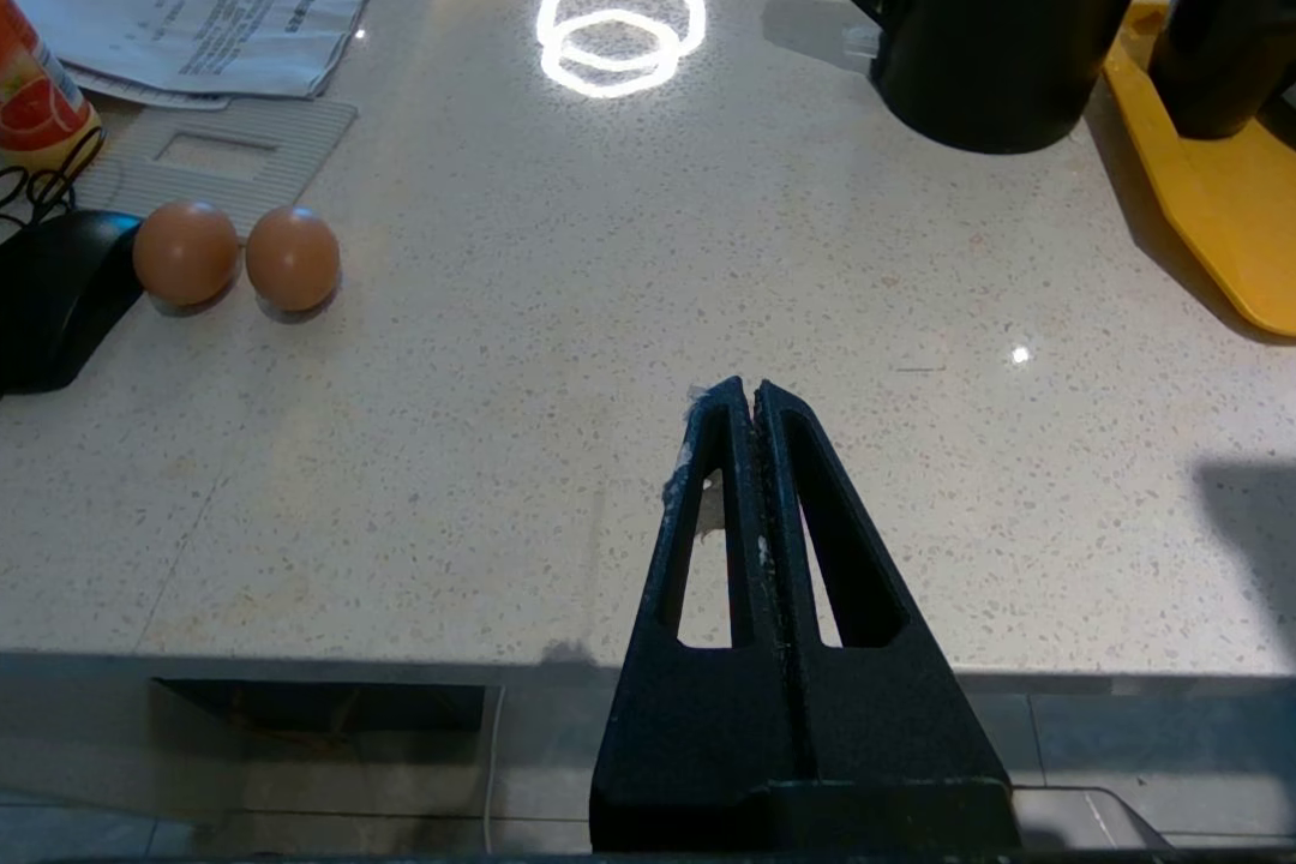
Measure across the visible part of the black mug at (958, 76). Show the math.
True size ≈ 13.5 cm
Endpoints: (870, 76), (1096, 76)
Size in pixels = 1096 - 870 = 226 px
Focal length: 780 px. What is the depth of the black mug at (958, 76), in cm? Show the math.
Distance from the camera = focal length · true size / size in pixels = 780 · 13.5 / 226 = 46.6 cm
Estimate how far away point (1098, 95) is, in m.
0.516
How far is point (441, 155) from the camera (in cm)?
48.0
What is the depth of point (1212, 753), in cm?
106.2
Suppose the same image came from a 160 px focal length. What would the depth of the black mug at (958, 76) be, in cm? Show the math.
Distance from the camera = focal length · true size / size in pixels = 160 · 13.5 / 226 = 9.6 cm
